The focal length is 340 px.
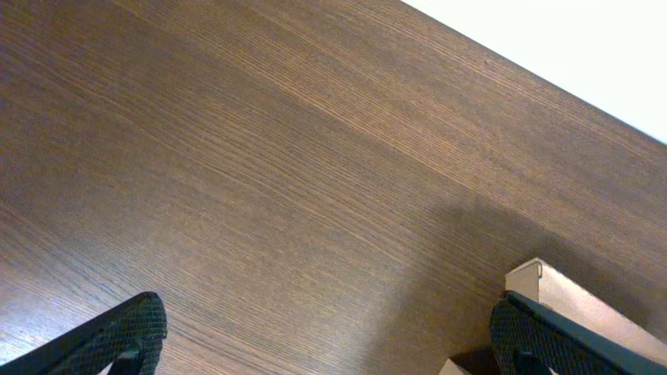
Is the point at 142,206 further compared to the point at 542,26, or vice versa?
the point at 542,26

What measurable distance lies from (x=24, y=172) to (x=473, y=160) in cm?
46.1

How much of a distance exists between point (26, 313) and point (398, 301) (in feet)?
1.21

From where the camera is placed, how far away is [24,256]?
0.33 meters

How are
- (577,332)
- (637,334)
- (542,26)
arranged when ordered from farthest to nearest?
(542,26) > (637,334) > (577,332)

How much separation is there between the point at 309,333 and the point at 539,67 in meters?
0.39

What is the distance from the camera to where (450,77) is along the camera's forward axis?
1.218 ft

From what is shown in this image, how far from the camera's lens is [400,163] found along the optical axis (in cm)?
36.2

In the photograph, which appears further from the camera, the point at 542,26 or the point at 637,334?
the point at 542,26

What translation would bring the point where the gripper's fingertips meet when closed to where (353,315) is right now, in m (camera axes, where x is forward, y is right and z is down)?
(0.256, 0.020, 0.098)

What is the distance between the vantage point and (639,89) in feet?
1.26

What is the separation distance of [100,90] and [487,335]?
47.9 centimetres

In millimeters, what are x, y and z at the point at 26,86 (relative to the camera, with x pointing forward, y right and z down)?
(335, -309, -101)

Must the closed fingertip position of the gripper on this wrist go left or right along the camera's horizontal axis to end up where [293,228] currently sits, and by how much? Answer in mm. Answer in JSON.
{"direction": "left", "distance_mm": 42}

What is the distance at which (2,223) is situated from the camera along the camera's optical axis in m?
0.33

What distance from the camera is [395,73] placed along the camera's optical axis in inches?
14.42

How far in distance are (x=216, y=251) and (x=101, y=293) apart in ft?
0.39

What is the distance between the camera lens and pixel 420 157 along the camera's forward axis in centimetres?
36.4

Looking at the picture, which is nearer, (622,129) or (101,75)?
(101,75)

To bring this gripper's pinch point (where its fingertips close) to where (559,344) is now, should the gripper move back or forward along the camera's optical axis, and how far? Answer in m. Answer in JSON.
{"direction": "back", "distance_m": 0.027}

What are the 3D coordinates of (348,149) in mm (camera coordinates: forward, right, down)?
(359, 14, -41)

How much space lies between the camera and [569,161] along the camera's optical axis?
14.88 inches

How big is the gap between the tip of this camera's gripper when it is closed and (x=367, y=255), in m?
0.27

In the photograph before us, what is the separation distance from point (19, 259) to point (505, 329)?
1.406 feet

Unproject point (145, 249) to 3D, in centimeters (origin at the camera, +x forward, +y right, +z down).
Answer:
(33.8, -19.0, 6.1)

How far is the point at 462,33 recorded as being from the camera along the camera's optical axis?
1.228ft

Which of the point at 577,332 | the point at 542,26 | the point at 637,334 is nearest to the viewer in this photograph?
the point at 577,332
